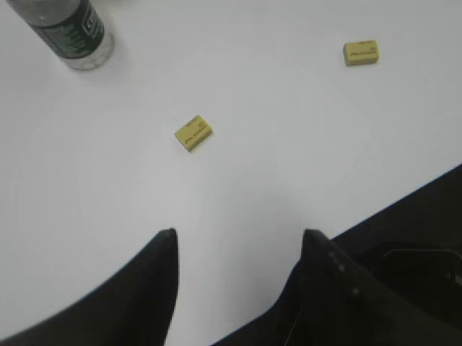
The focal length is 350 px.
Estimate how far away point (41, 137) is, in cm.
36.4
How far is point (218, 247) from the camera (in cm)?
32.4
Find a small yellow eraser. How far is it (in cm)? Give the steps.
Location: (196, 130)
Edge pixels: (181, 143), (206, 122)
Size in pixels = √((206 - 181)² + (143 - 122)²) = 33 px
True size ≈ 3.1 cm
Distance = focal length · true size / size in pixels = 350 · 3.1 / 33 = 32.9 cm
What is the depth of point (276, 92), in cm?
36.8
